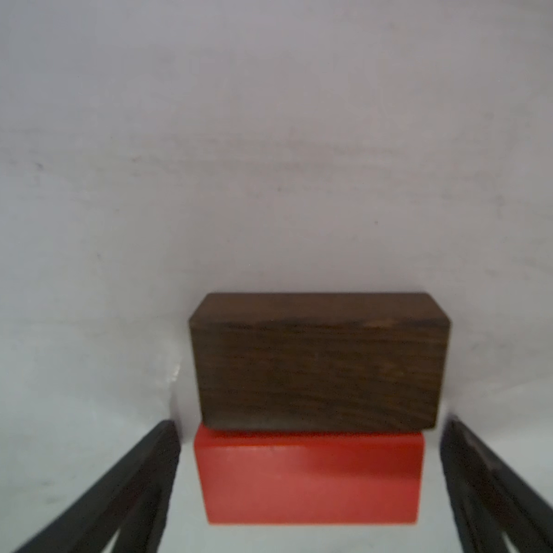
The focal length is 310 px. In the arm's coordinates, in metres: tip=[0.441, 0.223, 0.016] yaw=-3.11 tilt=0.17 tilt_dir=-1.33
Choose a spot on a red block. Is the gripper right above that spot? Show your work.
Red block: at (273, 477)
Spot straight below the gripper: (304, 438)
Gap right in the picture ≈ -0.008 m
Gap up in the picture ≈ -0.002 m
Picture right, in the arm's axes = (cos(yaw), sin(yaw)) = (cos(-3.11), sin(-3.11)) = (-1.000, -0.032)
Picture up, in the arm's axes = (-sin(yaw), cos(yaw)) = (0.032, -1.000)
Move = gap right × picture right + gap up × picture up = -0.008 × (-1.000, -0.032) + (-0.002) × (0.032, -1.000) = (0.008, 0.002) m
Goal = tip + move = (0.441, 0.223) + (0.008, 0.002) = (0.449, 0.225) m
Distance to move = √(0.008² + 0.002²) = 0.008 m
Lined up (within 0.02 m)? 0.008 < 0.02, so yes
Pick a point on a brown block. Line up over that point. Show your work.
Brown block: at (307, 361)
Spot straight below the gripper: (304, 438)
Gap right in the picture ≈ 0.001 m
Gap up in the picture ≈ 0.033 m
Picture right, in the arm's axes = (cos(yaw), sin(yaw)) = (cos(-3.11), sin(-3.11)) = (-1.000, -0.032)
Picture up, in the arm's axes = (-sin(yaw), cos(yaw)) = (0.032, -1.000)
Move = gap right × picture right + gap up × picture up = 0.001 × (-1.000, -0.032) + 0.033 × (0.032, -1.000) = (0.000, -0.033) m
Goal = tip + move = (0.441, 0.223) + (0.000, -0.033) = (0.441, 0.190) m
Distance to move = √(0.000² + (-0.033)²) = 0.033 m
Already lined up (within 0.02 m)? 0.033 ≥ 0.02, so no
